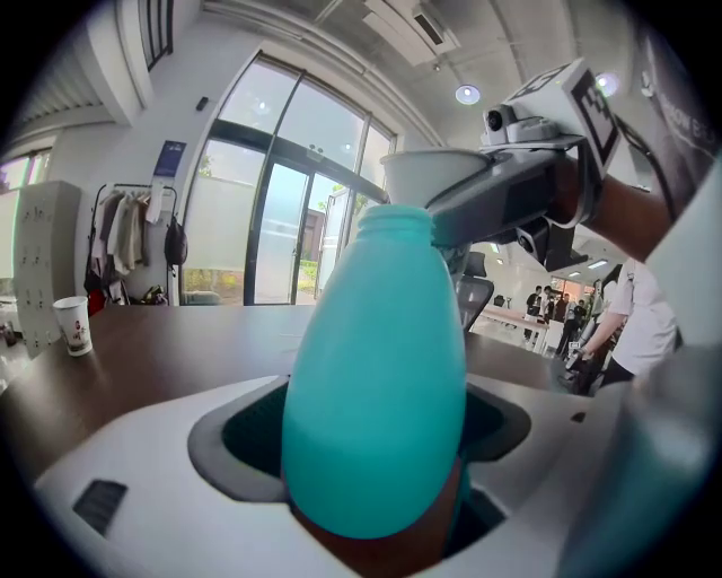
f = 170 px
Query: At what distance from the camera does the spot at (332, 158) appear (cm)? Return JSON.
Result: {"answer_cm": 249.8}
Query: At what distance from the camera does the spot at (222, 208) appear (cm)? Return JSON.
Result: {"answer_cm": 173.4}
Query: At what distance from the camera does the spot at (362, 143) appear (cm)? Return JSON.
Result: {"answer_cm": 275.3}
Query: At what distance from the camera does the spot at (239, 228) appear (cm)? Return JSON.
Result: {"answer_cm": 194.8}
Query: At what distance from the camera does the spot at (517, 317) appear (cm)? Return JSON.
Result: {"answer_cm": 129.2}
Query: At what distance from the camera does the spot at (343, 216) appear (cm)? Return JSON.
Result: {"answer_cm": 298.1}
